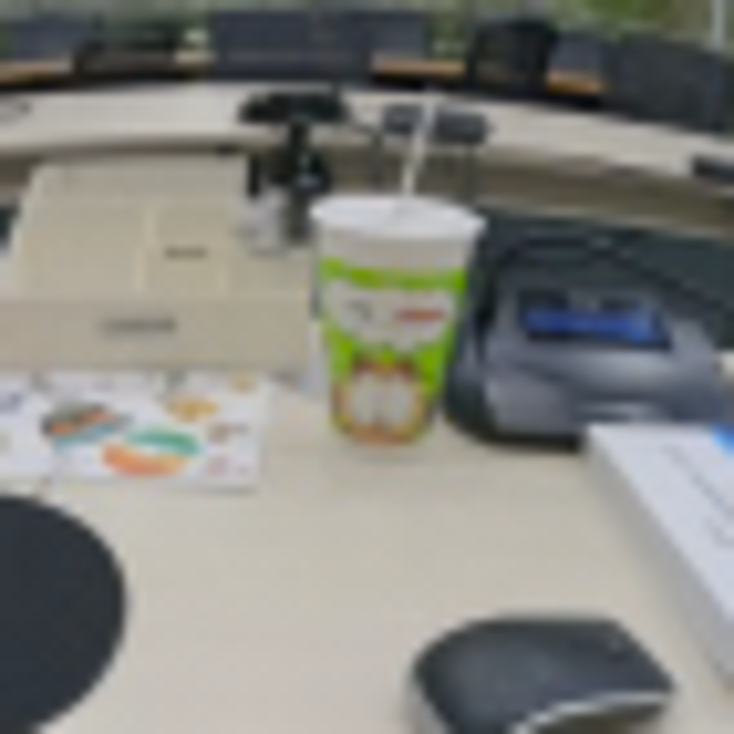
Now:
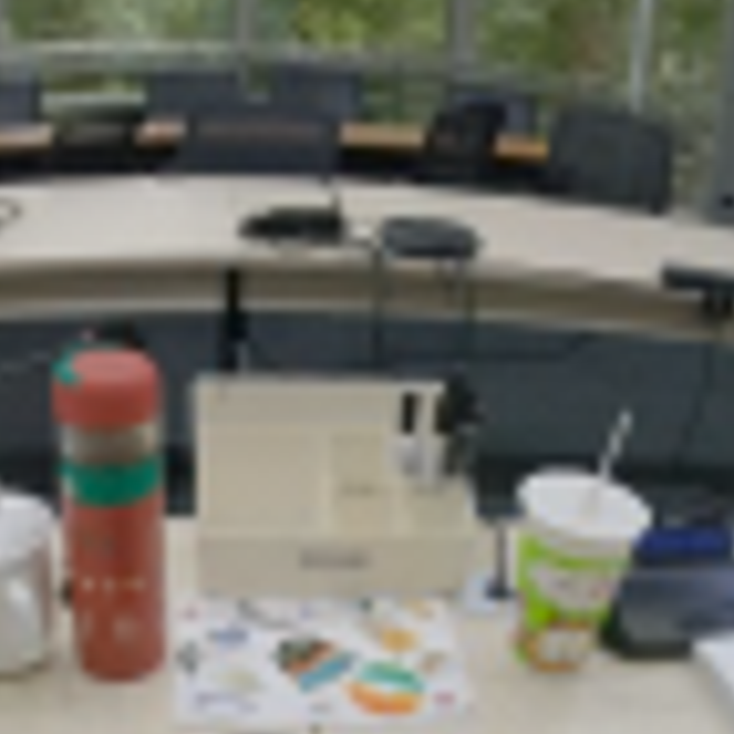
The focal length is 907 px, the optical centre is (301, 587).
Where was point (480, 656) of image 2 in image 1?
[289, 428]
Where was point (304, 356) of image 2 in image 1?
hidden
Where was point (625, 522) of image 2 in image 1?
[438, 227]
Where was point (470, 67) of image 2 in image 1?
[544, 13]
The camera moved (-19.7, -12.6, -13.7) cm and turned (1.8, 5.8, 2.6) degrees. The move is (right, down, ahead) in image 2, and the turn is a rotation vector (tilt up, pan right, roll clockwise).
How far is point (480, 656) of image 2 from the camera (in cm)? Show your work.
In image 1: (289, 428)
Lens distortion: small
Without the rotation = (289, 428) rotated by (-1.8, -5.8, -2.6) degrees = (190, 459)
Shift in x = 190 - 480 = -290 px
Pixels from centre = 190 - 301 = -111 px
Depth = (focal length * move right - pixels from centre * move ahead) / shift = (907 * (-19.7) - (-111) * (-13.7)) / (-290) = (-17867.9 - 1520.7) / (-290) = -19388.6 / (-290) = 66.9 cm
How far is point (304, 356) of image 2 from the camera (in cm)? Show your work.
In image 1: hidden, so can't triangulate
Depth ~ 200.2 cm
